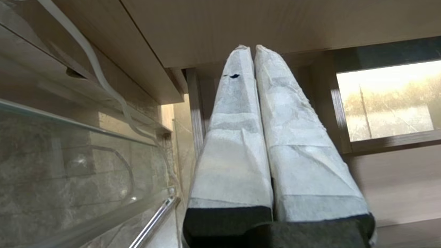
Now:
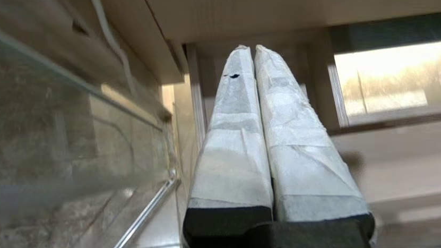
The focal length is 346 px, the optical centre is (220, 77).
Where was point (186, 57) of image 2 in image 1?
[186, 79]
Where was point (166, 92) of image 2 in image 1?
[166, 110]
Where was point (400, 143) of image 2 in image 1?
[404, 165]
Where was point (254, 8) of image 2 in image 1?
[256, 39]
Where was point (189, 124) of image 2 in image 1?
[189, 141]
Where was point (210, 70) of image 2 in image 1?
[211, 91]
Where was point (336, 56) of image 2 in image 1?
[338, 74]
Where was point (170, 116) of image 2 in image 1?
[169, 133]
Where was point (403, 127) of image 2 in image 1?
[407, 148]
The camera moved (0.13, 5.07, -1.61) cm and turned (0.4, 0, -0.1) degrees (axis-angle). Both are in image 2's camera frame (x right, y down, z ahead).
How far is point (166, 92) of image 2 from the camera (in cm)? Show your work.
In image 1: (166, 110)
Lens distortion: small
Without the rotation = (166, 110) rotated by (-0.4, 0, 0.1) degrees = (166, 112)
Disparity in y = 112 - 92 = 20 px
Pixels from centre = 112 - 77 = 35 px
Depth = (focal length * move down - pixels from centre * move ahead) / disparity = (346 * 5.07 - 35 * (-1.61)) / 20 = (1754.22 - (-56.35)) / 20 = 1810.57 / 20 = 90.5 cm
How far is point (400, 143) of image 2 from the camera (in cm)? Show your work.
In image 1: (404, 165)
Lens distortion: small
Without the rotation = (404, 165) rotated by (-0.4, 0, 0.1) degrees = (404, 168)
Disparity in y = 168 - 143 = 25 px
Pixels from centre = 168 - 77 = 91 px
Depth = (focal length * move down - pixels from centre * move ahead) / disparity = (346 * 5.07 - 91 * (-1.61)) / 25 = (1754.22 - (-146.51)) / 25 = 1900.73 / 25 = 76.0 cm
